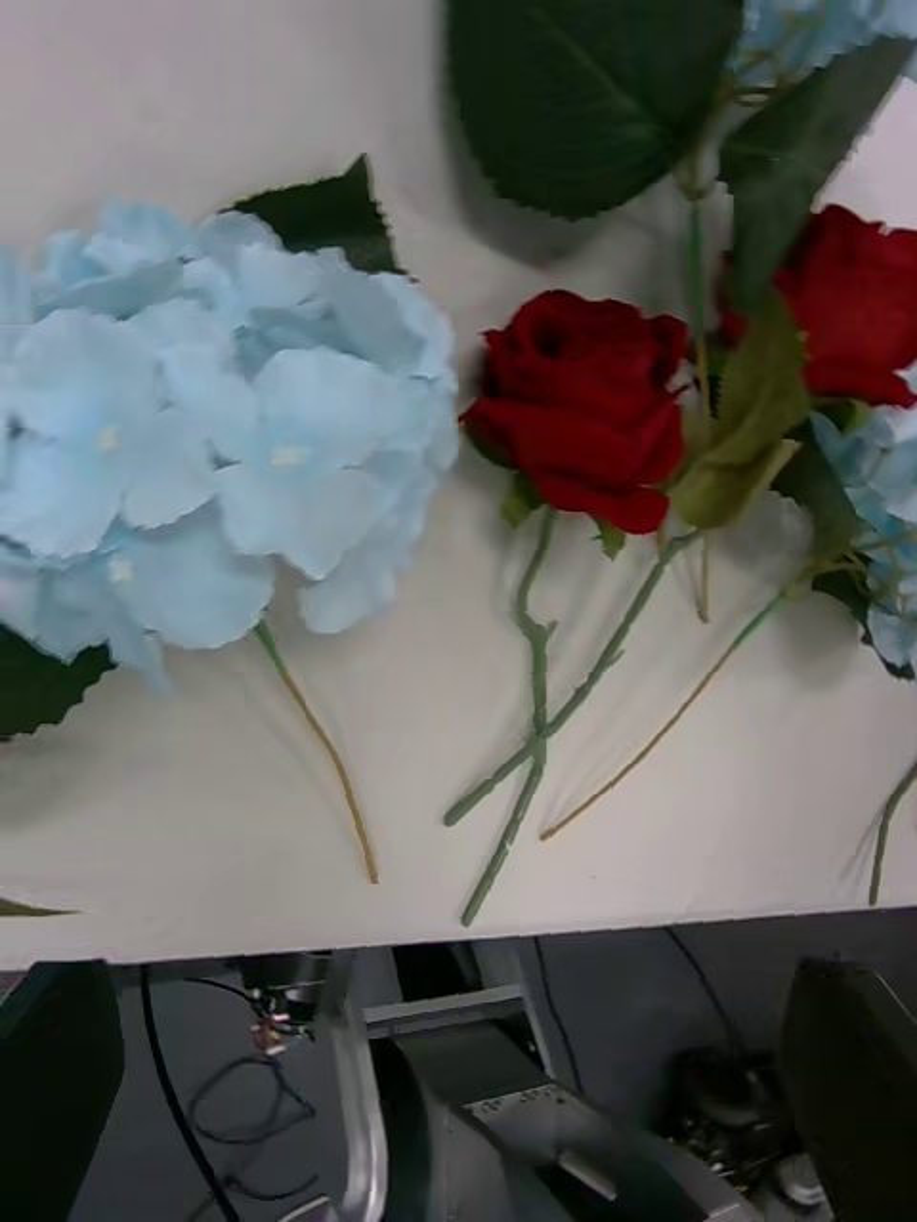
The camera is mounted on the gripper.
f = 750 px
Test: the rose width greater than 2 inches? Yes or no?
Yes

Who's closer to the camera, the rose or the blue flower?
The blue flower

